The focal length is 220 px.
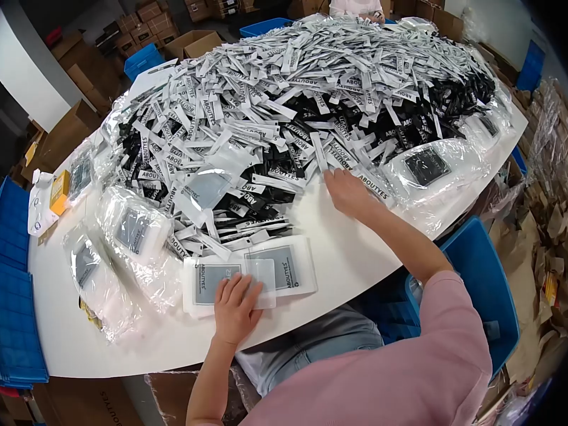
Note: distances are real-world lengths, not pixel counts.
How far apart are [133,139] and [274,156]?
1.429 ft

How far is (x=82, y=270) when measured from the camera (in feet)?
1.127

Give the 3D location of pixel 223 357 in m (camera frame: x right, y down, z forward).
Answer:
(-0.108, 0.277, 0.336)

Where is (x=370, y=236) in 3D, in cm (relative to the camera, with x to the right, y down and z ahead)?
(19.2, 5.3, 45.6)

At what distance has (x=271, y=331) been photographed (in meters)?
0.387

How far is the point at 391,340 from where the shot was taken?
0.695 m

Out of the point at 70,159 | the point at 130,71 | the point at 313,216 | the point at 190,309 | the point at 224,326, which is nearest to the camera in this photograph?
the point at 224,326

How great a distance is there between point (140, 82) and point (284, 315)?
97.4cm

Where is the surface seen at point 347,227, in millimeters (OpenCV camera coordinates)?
(141, 33, 472)

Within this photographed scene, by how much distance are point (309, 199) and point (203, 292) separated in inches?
12.37

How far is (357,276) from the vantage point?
423 millimetres

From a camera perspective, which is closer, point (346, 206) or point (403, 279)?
point (346, 206)

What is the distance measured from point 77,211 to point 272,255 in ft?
2.783

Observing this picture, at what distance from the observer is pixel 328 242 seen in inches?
18.18

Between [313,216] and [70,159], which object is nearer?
[313,216]

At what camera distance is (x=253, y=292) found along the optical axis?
0.392 meters

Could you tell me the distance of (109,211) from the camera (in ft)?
1.515

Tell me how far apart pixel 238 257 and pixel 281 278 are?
0.098m

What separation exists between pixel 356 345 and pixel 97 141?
1.378m

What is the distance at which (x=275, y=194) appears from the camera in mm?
498

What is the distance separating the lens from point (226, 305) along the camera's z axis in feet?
1.220

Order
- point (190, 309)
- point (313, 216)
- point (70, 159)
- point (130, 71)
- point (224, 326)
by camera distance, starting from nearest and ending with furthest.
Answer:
point (224, 326), point (190, 309), point (313, 216), point (70, 159), point (130, 71)

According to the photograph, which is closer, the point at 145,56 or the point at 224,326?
the point at 224,326
